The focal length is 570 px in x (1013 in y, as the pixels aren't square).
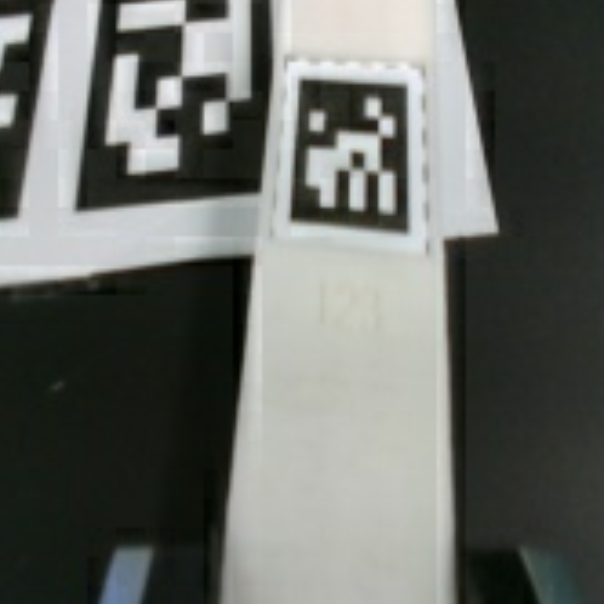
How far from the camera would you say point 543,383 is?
0.119 m

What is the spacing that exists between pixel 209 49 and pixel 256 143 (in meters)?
0.024

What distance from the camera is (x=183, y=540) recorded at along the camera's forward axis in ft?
0.361

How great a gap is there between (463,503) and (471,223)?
3.9 centimetres

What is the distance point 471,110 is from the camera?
14.4cm

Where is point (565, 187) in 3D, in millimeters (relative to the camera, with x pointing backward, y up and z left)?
(-136, 15, -62)

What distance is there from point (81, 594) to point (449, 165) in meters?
0.096

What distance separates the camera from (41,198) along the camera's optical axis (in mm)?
138

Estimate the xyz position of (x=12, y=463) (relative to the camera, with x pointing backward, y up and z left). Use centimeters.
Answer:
(-11.6, -1.8, 5.8)

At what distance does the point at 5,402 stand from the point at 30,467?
1.2cm

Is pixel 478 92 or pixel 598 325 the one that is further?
pixel 478 92

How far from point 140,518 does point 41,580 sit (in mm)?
19

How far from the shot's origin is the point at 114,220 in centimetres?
13.6

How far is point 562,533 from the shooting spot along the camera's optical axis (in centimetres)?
10.9

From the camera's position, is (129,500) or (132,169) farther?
(132,169)

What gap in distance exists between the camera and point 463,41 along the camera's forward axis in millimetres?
153

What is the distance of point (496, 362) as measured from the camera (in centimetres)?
12.1

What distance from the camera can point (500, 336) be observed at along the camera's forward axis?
123 millimetres

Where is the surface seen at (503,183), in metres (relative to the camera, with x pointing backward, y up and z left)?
(-0.136, 0.016, -0.048)

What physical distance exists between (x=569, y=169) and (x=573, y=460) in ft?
0.144
